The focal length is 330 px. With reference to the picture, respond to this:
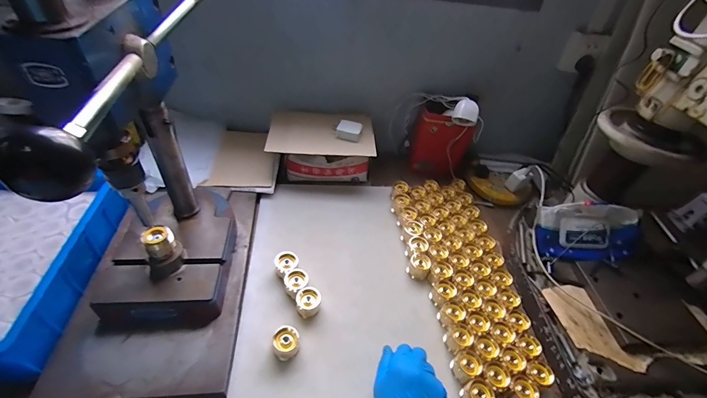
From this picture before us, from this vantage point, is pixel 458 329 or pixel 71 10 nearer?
pixel 71 10

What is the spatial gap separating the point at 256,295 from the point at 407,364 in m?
0.295

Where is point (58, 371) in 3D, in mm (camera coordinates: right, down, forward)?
(-407, 239, 457)

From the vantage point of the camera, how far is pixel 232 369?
0.497m

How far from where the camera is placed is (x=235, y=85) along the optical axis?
2.876 feet

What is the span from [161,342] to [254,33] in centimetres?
66.2

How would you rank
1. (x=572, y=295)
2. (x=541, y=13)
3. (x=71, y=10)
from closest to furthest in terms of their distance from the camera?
(x=71, y=10)
(x=572, y=295)
(x=541, y=13)

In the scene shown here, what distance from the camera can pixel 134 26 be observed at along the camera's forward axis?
1.190 ft

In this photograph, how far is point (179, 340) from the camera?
1.675 feet

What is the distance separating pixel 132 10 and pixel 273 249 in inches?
17.51

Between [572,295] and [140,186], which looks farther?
[572,295]

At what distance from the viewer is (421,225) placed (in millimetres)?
713

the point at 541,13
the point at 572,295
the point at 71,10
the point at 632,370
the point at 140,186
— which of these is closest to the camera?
the point at 71,10

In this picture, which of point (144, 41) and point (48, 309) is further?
point (48, 309)

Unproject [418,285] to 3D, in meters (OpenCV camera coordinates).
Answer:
(0.128, 0.170, 0.650)

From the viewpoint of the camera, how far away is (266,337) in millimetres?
541

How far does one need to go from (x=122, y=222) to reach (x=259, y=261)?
0.287m

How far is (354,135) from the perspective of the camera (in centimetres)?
78.0

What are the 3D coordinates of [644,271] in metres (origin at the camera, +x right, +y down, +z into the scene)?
(0.580, 0.144, 0.660)

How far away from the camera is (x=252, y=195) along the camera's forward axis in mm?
755

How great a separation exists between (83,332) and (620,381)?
0.833m

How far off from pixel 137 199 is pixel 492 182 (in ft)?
2.532

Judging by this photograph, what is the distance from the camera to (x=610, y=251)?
26.39 inches
